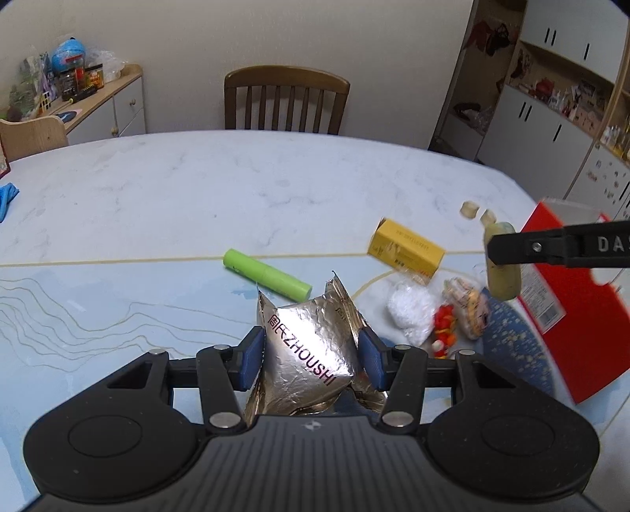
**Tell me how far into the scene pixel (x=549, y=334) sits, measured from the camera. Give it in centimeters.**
approx. 24.3cm

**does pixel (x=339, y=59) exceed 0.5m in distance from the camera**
yes

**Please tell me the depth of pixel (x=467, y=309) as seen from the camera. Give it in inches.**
approx. 9.2in

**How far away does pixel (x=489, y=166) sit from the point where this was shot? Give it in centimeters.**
approx. 217.7cm

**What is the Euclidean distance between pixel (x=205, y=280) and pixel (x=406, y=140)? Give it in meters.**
approx. 1.298m

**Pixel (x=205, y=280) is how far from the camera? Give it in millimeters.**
approx. 246mm

